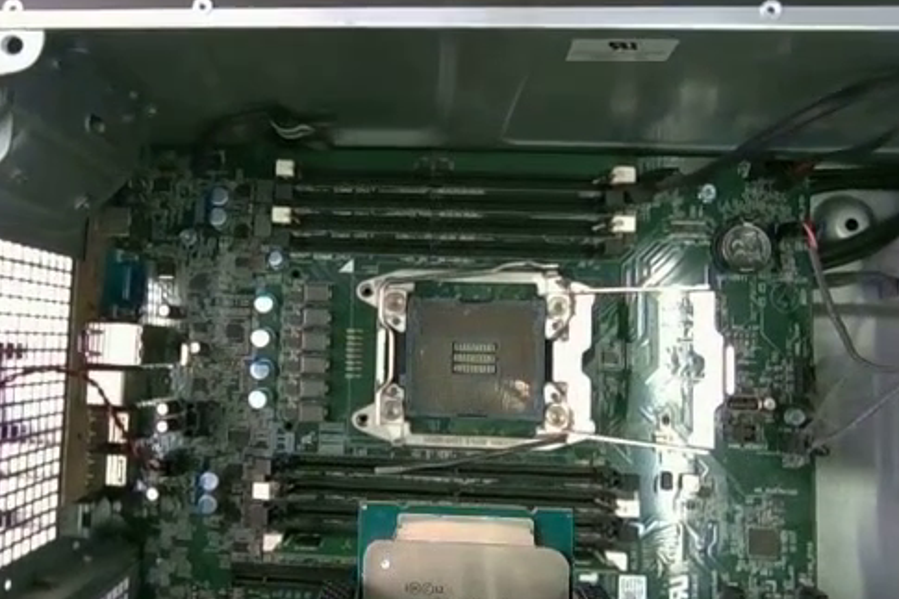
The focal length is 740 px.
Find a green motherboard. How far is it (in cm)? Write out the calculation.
Position in the image: (683, 477)
Endpoints: (142, 419), (799, 432)
Span in the image = sqrt((799 - 142)^2 + (432 - 419)^2) = 657 px
Physical span ≈ 28.0 cm
Distance = focal length * physical span / span in the image = 740 * 28.0 / 657 = 31.5 cm
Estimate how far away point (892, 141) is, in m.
0.291
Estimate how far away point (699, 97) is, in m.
0.247
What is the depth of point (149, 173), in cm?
33.5
